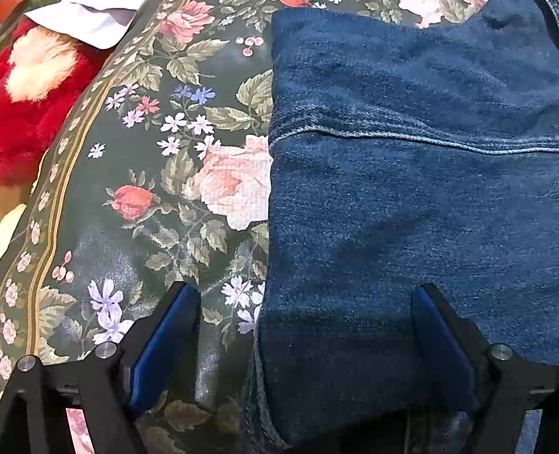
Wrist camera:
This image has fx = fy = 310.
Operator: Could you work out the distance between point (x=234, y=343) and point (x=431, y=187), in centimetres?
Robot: 9.8
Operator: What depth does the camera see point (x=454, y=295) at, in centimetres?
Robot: 10.3
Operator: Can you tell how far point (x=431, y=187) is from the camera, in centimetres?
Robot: 11.4
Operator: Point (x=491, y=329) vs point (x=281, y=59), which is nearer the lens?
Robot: point (x=491, y=329)
